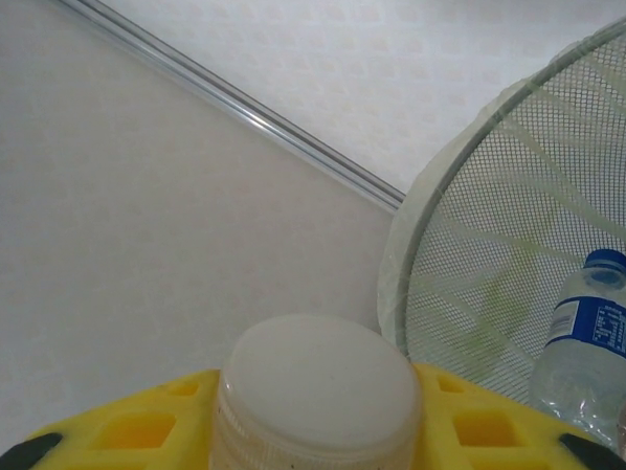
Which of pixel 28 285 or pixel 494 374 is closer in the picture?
pixel 494 374

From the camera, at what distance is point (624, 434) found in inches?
8.63

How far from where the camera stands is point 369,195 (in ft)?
2.968

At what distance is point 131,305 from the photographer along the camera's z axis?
26.22 inches

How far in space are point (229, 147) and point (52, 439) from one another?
773 millimetres

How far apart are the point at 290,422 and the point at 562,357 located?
0.277 m

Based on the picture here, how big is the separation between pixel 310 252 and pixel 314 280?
0.055 metres

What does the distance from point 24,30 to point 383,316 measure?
2.532 ft

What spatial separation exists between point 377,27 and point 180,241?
0.463m

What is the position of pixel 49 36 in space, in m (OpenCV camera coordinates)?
(-0.454, -0.343, 0.698)

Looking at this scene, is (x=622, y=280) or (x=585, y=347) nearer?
(x=585, y=347)

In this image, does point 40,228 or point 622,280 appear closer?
point 622,280

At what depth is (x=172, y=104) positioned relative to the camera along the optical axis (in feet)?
2.513

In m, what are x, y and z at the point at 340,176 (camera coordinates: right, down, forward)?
(0.059, -0.125, 0.878)

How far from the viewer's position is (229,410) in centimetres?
6.9

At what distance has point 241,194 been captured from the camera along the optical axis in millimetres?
788

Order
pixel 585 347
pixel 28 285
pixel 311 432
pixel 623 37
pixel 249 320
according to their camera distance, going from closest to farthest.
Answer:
1. pixel 311 432
2. pixel 623 37
3. pixel 585 347
4. pixel 28 285
5. pixel 249 320

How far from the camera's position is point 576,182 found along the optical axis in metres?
0.325

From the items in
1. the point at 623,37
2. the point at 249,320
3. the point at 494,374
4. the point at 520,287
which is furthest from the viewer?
the point at 249,320

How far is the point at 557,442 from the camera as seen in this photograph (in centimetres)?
6.2

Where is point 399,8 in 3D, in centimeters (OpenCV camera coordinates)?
(10.5, -27.6, 49.9)

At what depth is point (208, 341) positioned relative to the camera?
70.8 centimetres

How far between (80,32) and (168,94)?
17.8 centimetres
